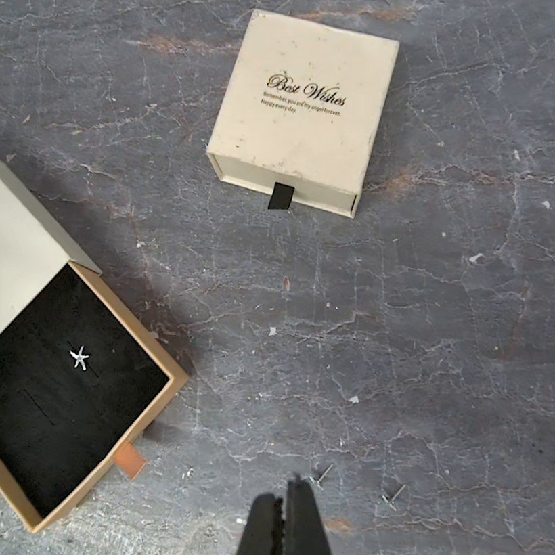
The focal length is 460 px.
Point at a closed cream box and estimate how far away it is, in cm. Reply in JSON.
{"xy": [302, 111], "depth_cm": 23.5}
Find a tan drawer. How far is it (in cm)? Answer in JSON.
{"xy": [171, 381], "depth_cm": 23.3}
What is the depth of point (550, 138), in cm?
26.0
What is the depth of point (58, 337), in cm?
25.1
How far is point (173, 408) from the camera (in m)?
0.245
